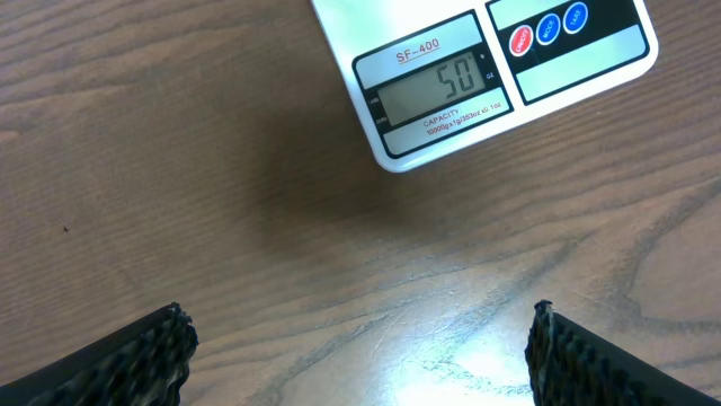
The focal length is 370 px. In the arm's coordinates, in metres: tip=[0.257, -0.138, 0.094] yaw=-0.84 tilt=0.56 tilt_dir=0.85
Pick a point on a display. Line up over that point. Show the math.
Display: pixel (434, 91)
Going straight down, the gripper lands at: (372, 286)
Error right in the image ≈ 0.031 m
Error up in the image ≈ 0.098 m
Image right, in the arm's axes = (cos(yaw), sin(yaw)) = (cos(-0.84), sin(-0.84)) = (0.667, -0.745)
Image up, in the arm's axes = (-sin(yaw), cos(yaw)) = (0.745, 0.667)
Move = error right × image right + error up × image up = 0.031 × (0.667, -0.745) + 0.098 × (0.745, 0.667) = (0.094, 0.042) m
New position = tip + move = (0.257, -0.138) + (0.094, 0.042) = (0.351, -0.096) m
Length of the move = √(0.094² + 0.042²) = 0.103 m
Lined up before moving (within 0.02 m)? 0.103 ≥ 0.02, so no
